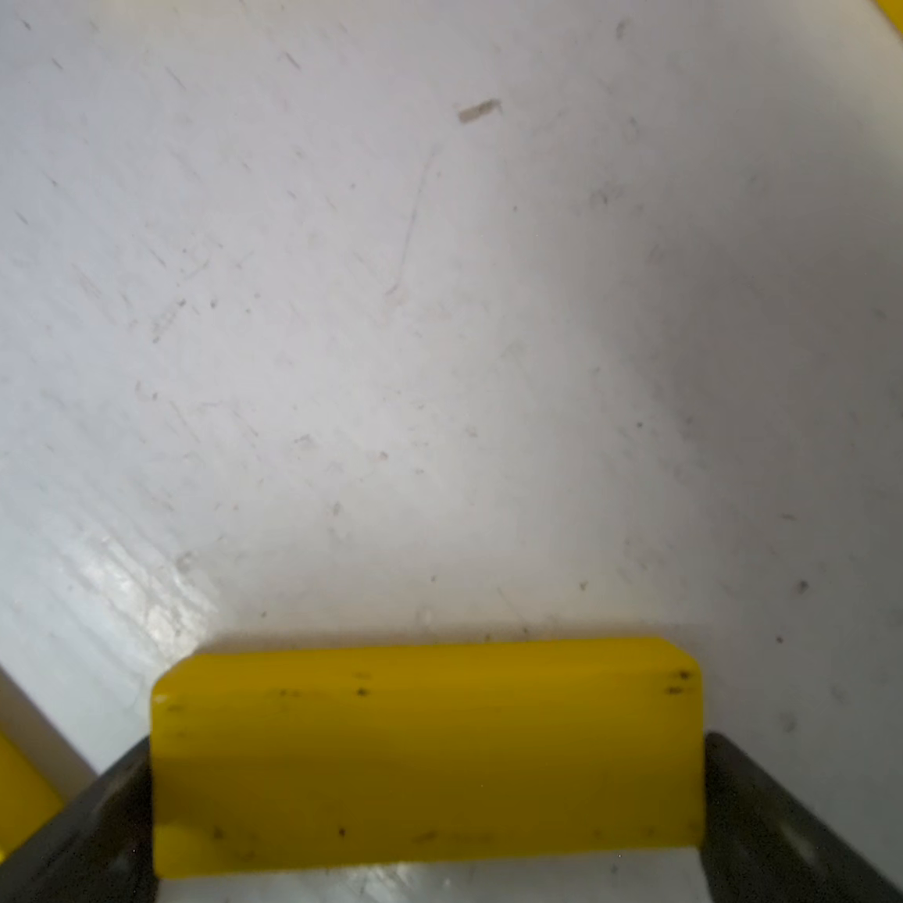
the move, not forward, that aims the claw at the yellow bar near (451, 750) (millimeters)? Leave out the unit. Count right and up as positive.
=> (+2, +11)
